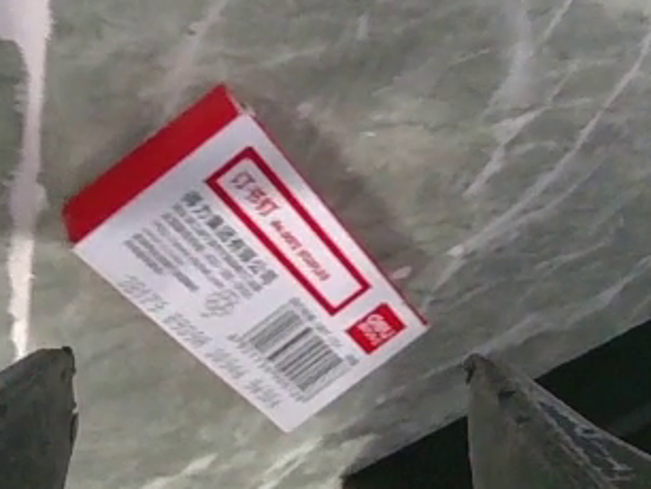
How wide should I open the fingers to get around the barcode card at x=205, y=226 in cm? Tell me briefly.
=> The barcode card at x=205, y=226 is approximately 3.7 centimeters in width.
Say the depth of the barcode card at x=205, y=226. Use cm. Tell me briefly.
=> In camera coordinates, the barcode card at x=205, y=226 has a depth of 15.9 centimeters.
